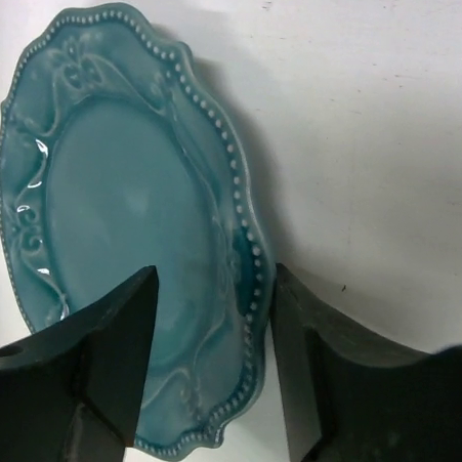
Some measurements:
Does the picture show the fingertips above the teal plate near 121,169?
no
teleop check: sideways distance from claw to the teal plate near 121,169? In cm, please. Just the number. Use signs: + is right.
-4.2
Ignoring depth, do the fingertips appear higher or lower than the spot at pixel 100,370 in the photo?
higher
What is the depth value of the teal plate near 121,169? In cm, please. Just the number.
18.1
